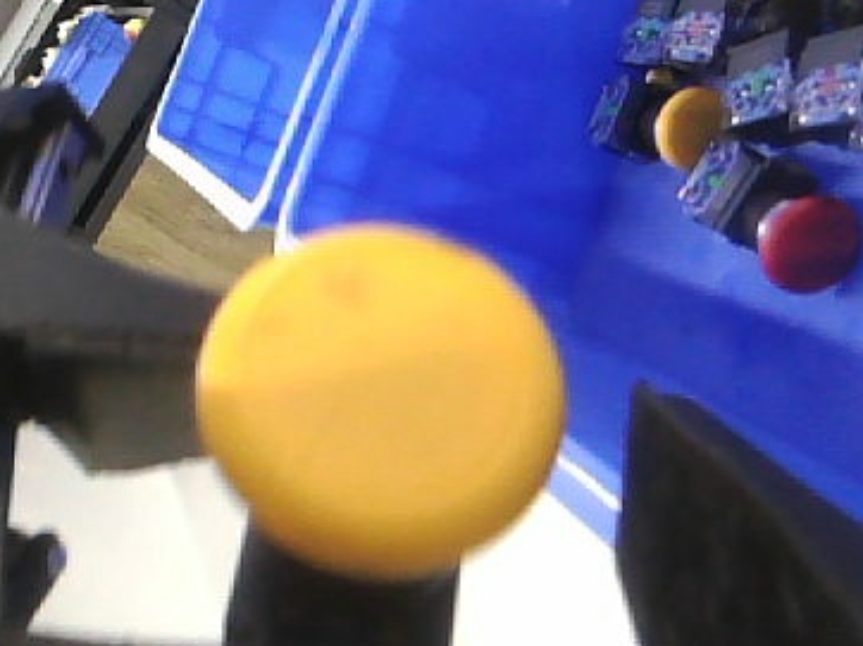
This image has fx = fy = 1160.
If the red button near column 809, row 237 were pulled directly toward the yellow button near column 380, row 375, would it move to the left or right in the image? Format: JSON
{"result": "left"}
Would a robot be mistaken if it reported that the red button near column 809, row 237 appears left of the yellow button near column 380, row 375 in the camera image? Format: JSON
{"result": "yes"}
